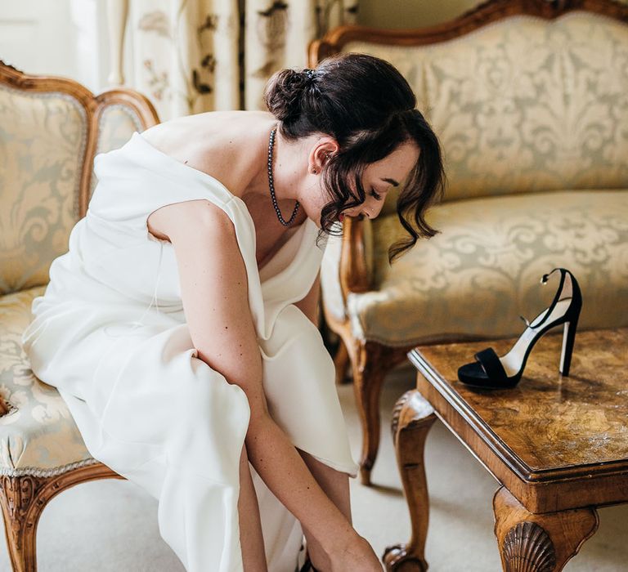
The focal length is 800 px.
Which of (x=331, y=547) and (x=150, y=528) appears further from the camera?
(x=150, y=528)

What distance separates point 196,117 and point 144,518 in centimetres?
100

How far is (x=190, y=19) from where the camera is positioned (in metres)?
2.45

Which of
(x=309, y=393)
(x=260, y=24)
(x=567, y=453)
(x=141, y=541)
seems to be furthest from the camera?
(x=260, y=24)

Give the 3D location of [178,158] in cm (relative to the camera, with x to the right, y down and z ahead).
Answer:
(-24, -23, 144)

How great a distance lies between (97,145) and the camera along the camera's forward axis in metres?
2.07

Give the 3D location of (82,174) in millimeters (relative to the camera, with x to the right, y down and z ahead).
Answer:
(-599, -289, 2061)

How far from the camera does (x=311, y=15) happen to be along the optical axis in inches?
101

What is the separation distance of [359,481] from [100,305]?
0.92 meters

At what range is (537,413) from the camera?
1379 mm

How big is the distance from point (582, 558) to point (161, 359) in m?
1.10

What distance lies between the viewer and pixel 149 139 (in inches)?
60.4

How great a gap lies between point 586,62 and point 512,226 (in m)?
0.82

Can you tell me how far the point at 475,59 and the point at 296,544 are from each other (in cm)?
175

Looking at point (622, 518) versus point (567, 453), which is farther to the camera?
point (622, 518)

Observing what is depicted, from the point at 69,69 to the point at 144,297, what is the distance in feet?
4.85

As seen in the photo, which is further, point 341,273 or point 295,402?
point 341,273

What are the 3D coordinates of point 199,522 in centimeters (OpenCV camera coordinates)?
(-19, 39, 130)

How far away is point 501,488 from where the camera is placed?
4.16 ft

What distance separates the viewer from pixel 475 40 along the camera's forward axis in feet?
8.85

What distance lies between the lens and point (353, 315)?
211cm

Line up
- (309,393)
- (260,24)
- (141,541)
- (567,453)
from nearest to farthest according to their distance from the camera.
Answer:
(567,453), (309,393), (141,541), (260,24)

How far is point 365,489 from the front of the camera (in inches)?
83.3
